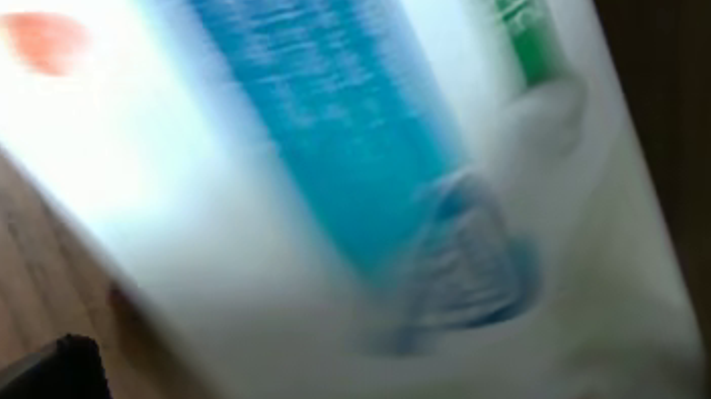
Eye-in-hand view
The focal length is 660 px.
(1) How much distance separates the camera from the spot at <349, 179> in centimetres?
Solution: 6.8
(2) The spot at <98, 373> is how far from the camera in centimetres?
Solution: 10.1
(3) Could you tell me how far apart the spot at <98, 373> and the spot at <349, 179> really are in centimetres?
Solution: 5.7
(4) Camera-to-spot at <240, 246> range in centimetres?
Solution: 7.2
